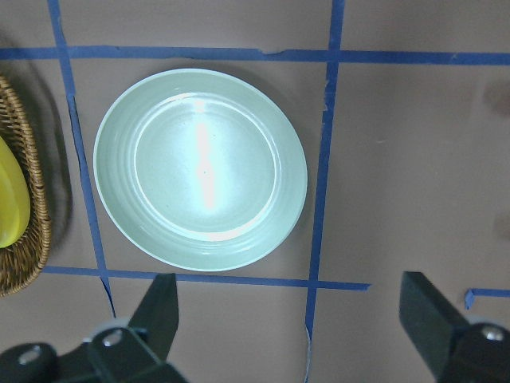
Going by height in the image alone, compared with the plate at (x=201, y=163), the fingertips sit lower.
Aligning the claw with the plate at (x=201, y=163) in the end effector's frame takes 7.3 centimetres to the left and 2.2 centimetres up.
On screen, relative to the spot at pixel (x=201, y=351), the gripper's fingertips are higher.
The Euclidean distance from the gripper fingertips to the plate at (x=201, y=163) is 21.8 centimetres.
